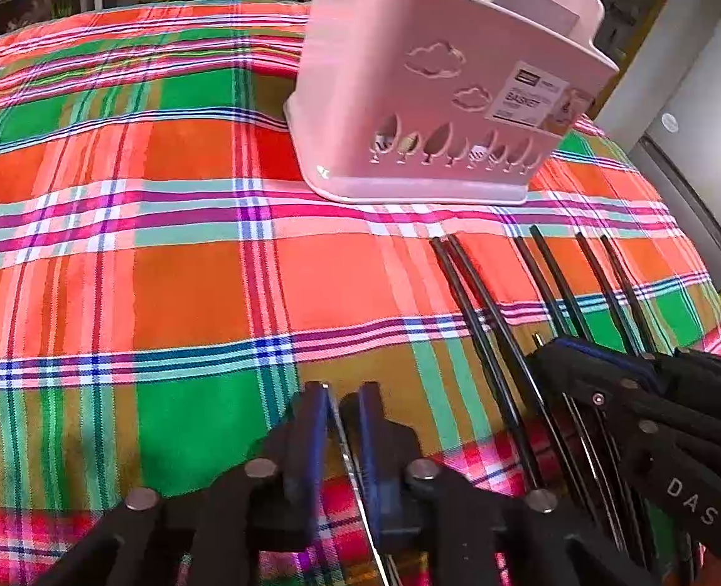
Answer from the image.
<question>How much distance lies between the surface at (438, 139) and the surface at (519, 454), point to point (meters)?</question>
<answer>0.141 meters</answer>
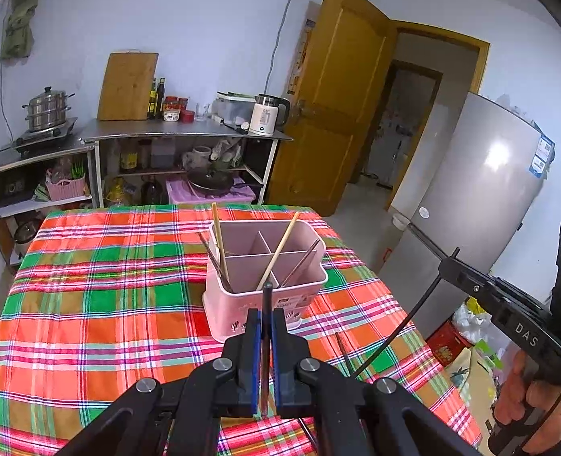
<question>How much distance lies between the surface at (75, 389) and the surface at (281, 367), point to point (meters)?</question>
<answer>0.302 meters</answer>
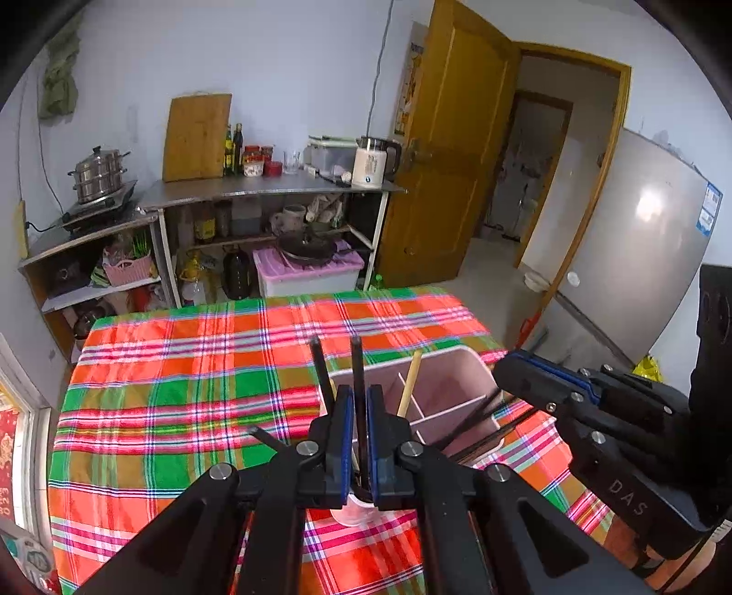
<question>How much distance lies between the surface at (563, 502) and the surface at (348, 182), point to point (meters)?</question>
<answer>1.330 meters</answer>
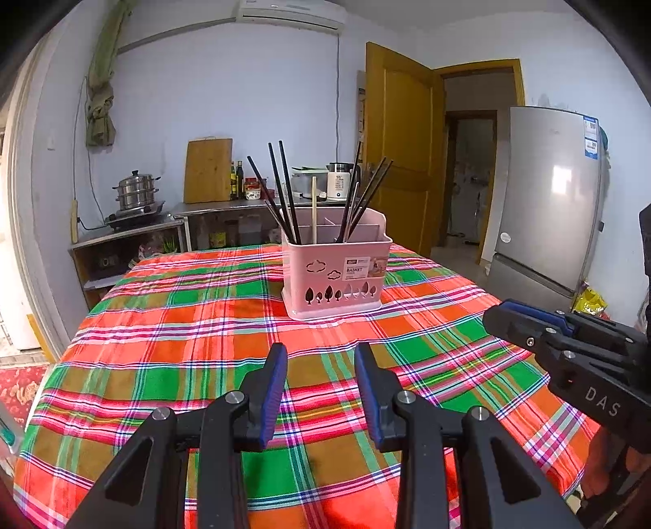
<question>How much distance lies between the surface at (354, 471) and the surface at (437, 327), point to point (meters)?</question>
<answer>0.240 meters</answer>
